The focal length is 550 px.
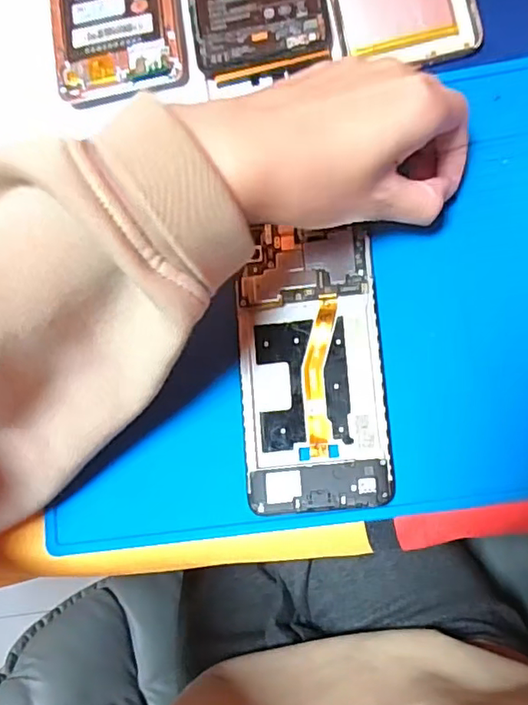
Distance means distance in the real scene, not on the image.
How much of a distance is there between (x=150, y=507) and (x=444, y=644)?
26.3cm

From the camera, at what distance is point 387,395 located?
0.268m

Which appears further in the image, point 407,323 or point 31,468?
point 407,323

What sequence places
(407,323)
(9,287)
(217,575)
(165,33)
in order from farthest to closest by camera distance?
(217,575)
(165,33)
(407,323)
(9,287)

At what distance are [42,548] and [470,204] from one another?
280 millimetres

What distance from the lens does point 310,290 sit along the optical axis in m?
0.292

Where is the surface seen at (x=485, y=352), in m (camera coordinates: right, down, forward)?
(0.110, 0.001, 0.271)

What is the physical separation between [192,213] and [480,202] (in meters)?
0.161

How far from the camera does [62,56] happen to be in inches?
14.15

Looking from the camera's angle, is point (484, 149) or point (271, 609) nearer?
point (484, 149)

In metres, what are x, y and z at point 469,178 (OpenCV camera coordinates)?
(0.107, -0.086, 0.301)

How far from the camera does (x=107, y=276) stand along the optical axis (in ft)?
0.706

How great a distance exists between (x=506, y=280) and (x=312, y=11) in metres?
0.180

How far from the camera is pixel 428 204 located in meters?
0.269

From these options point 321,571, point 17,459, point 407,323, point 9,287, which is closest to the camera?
point 9,287

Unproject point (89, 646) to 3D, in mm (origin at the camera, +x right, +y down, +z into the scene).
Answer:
(-172, 289, 515)

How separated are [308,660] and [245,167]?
0.350 m

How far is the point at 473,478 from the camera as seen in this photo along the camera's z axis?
252mm

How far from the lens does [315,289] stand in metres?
0.292

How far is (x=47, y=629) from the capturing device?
0.534 m

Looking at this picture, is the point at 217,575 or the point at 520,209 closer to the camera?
the point at 520,209

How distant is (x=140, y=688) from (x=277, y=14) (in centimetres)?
57.9

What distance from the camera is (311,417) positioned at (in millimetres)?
273
